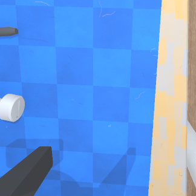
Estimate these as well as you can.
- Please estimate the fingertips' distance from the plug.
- 19.3 centimetres
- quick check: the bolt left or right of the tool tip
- left
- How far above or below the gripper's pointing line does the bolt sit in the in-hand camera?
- up by 0.3 centimetres
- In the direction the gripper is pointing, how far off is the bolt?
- 8.9 centimetres
